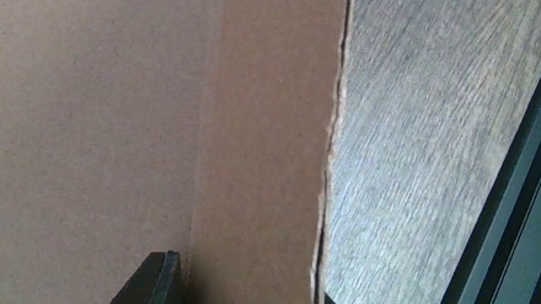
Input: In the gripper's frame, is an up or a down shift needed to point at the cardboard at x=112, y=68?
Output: Up.
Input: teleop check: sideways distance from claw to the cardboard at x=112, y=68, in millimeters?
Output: Left by 25 millimeters.
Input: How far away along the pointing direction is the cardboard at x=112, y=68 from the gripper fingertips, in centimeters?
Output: 3.1 centimeters.
